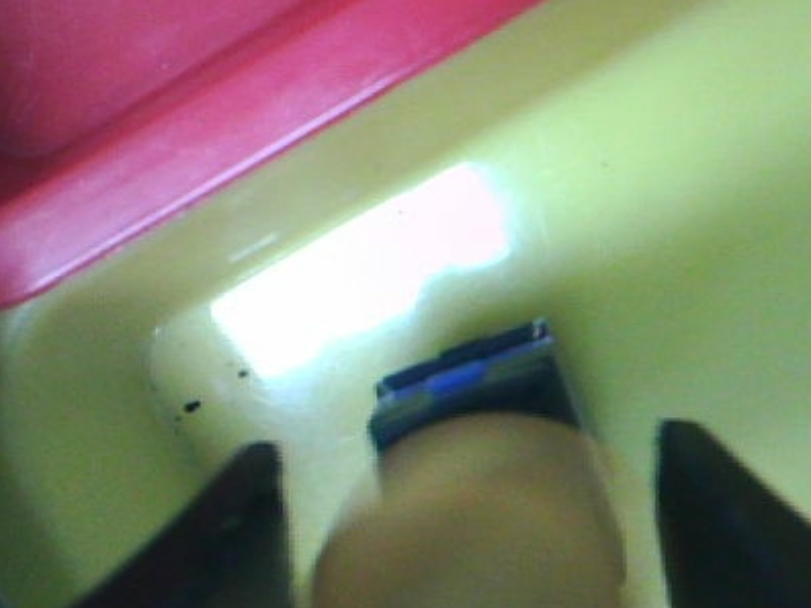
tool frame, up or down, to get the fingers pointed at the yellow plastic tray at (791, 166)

up

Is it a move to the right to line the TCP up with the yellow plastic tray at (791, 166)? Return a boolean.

true

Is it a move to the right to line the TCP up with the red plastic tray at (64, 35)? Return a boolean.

false

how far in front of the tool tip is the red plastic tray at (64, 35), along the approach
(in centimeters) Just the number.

8.4

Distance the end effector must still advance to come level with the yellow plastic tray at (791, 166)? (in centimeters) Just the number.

6.5

